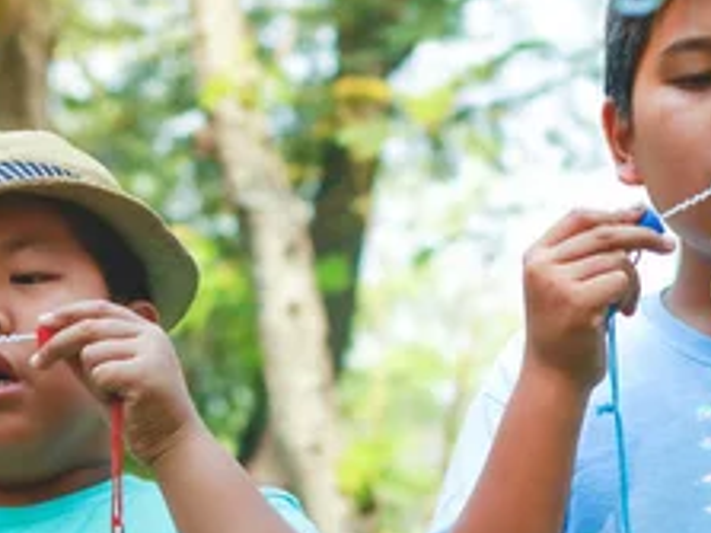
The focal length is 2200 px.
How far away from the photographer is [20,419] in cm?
219

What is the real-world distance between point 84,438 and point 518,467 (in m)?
0.50

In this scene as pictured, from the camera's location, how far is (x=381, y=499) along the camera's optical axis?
7579 mm

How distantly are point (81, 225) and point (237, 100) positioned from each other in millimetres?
5063

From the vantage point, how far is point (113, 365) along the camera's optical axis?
2007 mm

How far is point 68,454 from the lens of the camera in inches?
88.7

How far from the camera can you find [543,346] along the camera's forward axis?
77.5 inches

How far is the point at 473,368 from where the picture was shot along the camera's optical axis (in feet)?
36.9

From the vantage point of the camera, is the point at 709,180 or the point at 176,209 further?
the point at 176,209

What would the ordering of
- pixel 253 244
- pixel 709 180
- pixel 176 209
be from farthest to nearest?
pixel 176 209 > pixel 253 244 > pixel 709 180

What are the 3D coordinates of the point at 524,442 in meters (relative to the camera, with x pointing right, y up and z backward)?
(0.15, -0.16, -1.98)

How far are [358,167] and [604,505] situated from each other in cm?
719

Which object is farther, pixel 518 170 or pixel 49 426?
pixel 518 170

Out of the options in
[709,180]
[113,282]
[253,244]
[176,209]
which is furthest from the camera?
[176,209]

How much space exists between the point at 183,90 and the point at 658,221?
8726 mm

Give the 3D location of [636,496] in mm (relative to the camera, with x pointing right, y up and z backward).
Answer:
(266, -218, -2087)

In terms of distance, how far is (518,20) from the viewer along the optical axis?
890 centimetres

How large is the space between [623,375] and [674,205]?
22 cm

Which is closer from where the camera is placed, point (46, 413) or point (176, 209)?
point (46, 413)

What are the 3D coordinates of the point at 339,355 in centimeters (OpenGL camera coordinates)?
(-7, -38, -938)

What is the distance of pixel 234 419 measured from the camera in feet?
34.6

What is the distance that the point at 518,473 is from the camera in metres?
1.98

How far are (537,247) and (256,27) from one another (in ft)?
24.8
